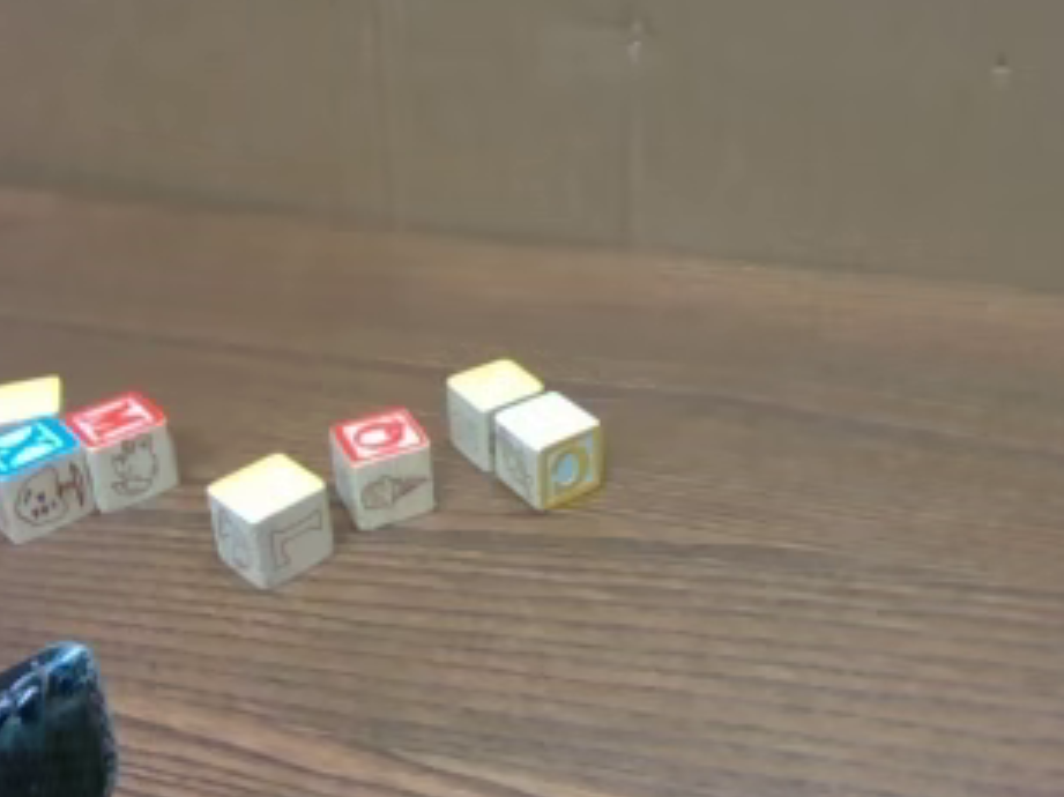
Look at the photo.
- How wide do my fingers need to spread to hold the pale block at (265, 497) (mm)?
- Looks like 41 mm.
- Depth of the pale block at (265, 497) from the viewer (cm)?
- I'd estimate 38.5 cm.
